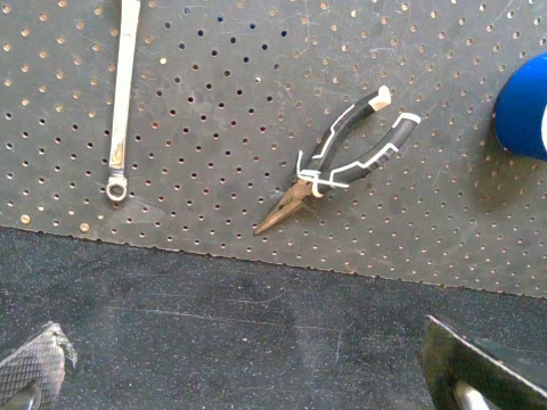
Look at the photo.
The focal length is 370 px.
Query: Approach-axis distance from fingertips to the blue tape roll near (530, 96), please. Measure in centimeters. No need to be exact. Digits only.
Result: 25
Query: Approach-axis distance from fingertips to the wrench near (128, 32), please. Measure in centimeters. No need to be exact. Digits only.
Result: 23
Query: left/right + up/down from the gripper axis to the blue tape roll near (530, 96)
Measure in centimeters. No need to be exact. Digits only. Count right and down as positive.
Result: +22, -2
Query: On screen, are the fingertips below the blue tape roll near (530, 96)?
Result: yes
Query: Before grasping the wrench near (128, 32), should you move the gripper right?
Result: no
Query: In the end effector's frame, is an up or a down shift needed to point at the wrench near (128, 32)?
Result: up
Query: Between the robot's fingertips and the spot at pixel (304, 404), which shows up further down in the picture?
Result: the spot at pixel (304, 404)
